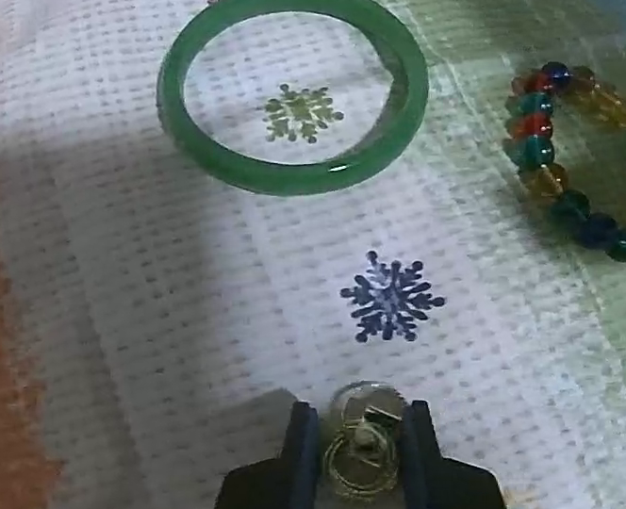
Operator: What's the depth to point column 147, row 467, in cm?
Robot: 11.5 cm
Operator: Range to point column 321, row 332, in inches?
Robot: 5.1 in
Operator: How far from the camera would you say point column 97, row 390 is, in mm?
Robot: 121 mm
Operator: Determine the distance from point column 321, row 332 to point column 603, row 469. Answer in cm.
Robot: 7.6 cm
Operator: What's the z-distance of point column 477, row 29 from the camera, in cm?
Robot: 17.5 cm
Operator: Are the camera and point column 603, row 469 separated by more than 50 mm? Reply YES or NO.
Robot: YES
